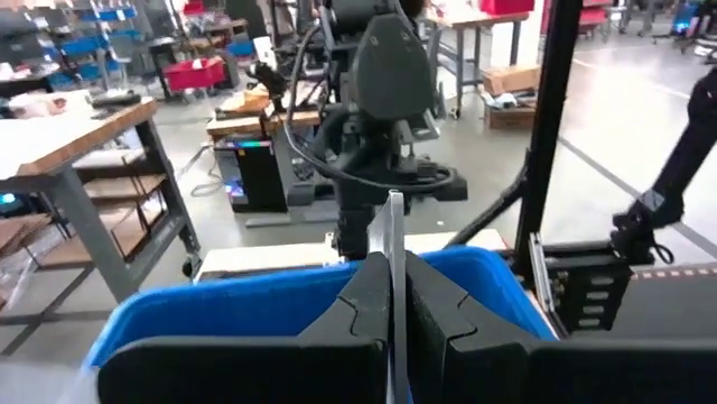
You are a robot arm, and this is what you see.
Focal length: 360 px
What is the Euclidean distance between pixel (24, 315) and pixel (426, 290)?
[1] 1.56 m
[2] 2.69 m
[3] 0.91 m
[4] 4.63 m
[2] 2.69 m
Give me the depth of pixel (195, 258).
[1] 1.11 m
[2] 2.07 m
[2] 2.07 m
distance from camera to pixel (74, 141)?
[1] 2.65 m
[2] 1.22 m
[2] 1.22 m
Which is at less depth: pixel (489, 159) or pixel (426, 290)?
[1] pixel (426, 290)
[2] pixel (489, 159)
[1] pixel (426, 290)
So how far away from us is pixel (24, 315) in this picture?
[1] 1.95 m
[2] 4.22 m
[1] 1.95 m
